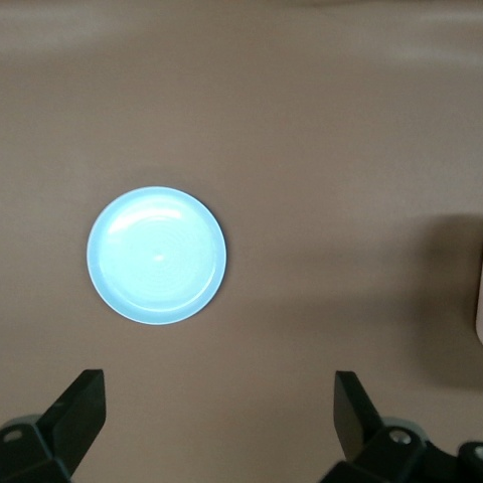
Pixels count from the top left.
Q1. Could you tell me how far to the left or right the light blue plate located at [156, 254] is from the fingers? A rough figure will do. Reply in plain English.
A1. Best guess: 110 millimeters left.

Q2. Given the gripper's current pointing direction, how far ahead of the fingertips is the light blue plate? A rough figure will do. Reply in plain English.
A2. The light blue plate is 373 millimeters ahead.

